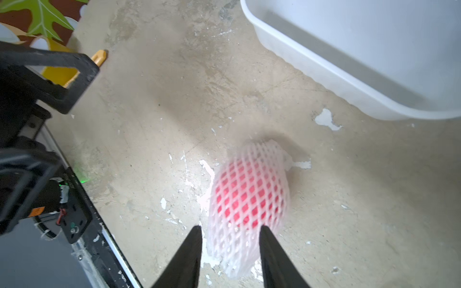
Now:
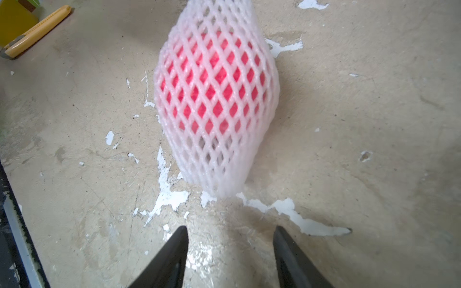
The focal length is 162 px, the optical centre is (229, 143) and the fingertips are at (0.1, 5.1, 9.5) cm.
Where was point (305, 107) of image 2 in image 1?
[303, 222]
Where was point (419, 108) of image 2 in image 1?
[382, 248]
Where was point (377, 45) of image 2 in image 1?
[370, 185]
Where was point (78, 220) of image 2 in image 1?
[153, 256]
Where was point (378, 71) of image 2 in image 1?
[363, 209]
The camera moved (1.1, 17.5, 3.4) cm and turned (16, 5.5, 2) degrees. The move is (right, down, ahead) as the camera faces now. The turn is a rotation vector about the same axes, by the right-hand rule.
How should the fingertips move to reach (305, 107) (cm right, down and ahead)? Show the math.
Same point in image 1: (303, 222)
Lens distortion: small
Without the rotation = (303, 222) rotated by (-16, -5.5, -2) degrees = (301, 280)
Parallax in y = 280 − 107 = 173 px
Pixels from centre = 280 − 143 = 137 px
Depth = (focal length × move down − pixels from centre × move ahead) ÷ parallax = (162 × 17.5 − 137 × 3.4) ÷ 173 = (2835 − 465.8) ÷ 173 = 2369.2 ÷ 173 = 13.7 cm
Right of the camera = (x − centre x) × depth ÷ focal length = (305 − 229) × 13.7 ÷ 162 = 6.4 cm
Down from the camera = (y − centre y) × depth ÷ focal length = (107 − 143) × 13.7 ÷ 162 = -3.0 cm
From the fingertips = (right, down, depth) − fingertips = (6.4, -3.0, 13.7) − (0.1, 5.1, 9.5) = (6.3, -8.1, 4.2) cm
Is that point where the fingertips would close? no
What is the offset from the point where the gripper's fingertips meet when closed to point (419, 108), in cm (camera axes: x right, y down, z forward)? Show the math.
Same point in image 1: (382, 248)
Lens distortion: small
Without the rotation = (382, 248) rotated by (-16, -5.5, -2) degrees = (392, 306)
Parallax in y = 306 − 108 = 198 px
Pixels from centre = 306 − 143 = 163 px
Depth = (focal length × move down − pixels from centre × move ahead) ÷ parallax = (162 × 17.5 − 163 × 3.4) ÷ 198 = (2835 − 554.2) ÷ 198 = 2280.8 ÷ 198 = 11.5 cm
Right of the camera = (x − centre x) × depth ÷ focal length = (419 − 229) × 11.5 ÷ 162 = 13.5 cm
Down from the camera = (y − centre y) × depth ÷ focal length = (108 − 143) × 11.5 ÷ 162 = -2.5 cm
From the fingertips = (right, down, depth) − fingertips = (13.5, -2.5, 11.5) − (0.1, 5.1, 9.5) = (13.4, -7.6, 2.0) cm
Is that point where the fingertips would close? no
